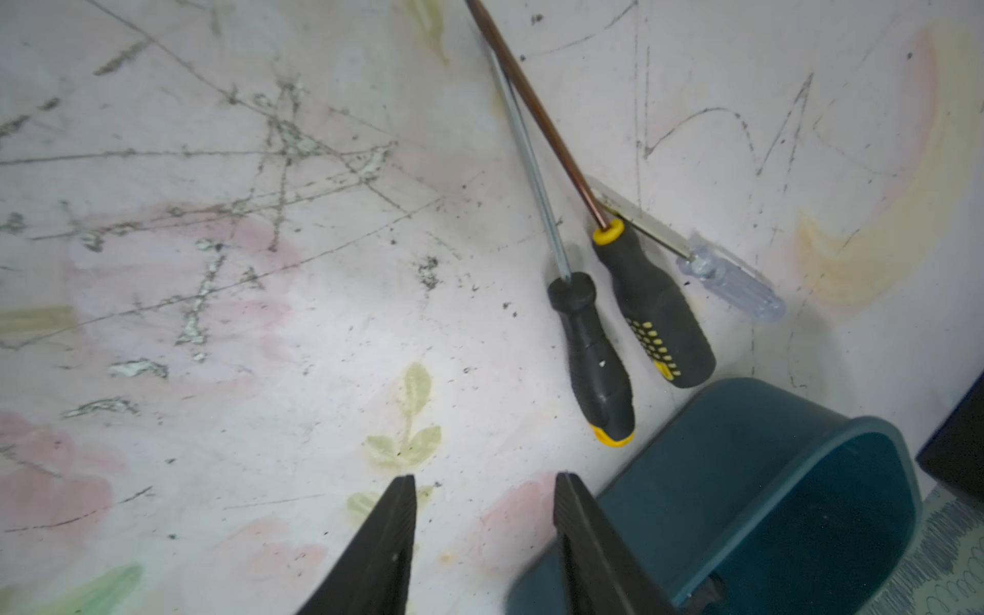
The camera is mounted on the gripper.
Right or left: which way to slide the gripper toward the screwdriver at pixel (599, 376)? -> right
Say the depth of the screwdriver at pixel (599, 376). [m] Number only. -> 0.158
